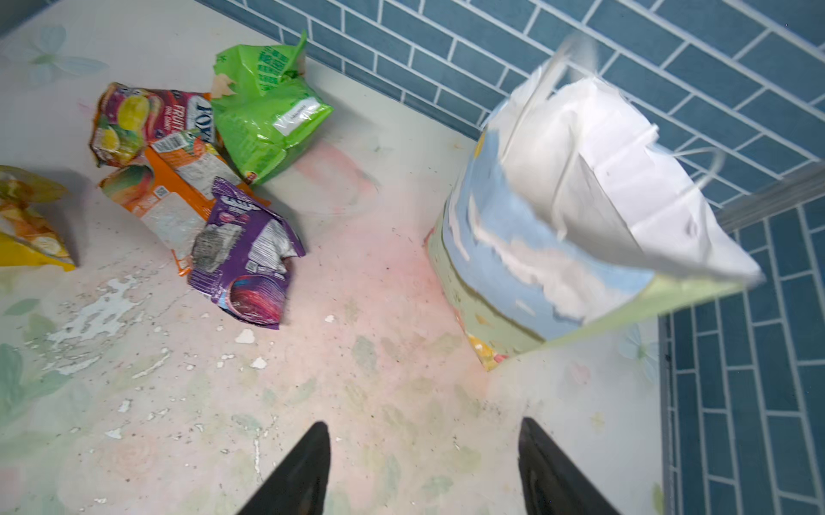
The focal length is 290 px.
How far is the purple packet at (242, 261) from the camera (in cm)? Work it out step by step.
Real size ≈ 13.0 cm
Opposite edges: (225, 311), (263, 206)
Size in the image = √((263 − 225)² + (311 − 206)²) = 112 px
Depth = focal length × real size / size in the image = 290 × 13.0 / 112 = 33.7 cm
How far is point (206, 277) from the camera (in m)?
0.332
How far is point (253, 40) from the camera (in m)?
0.530
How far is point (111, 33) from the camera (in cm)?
45.9
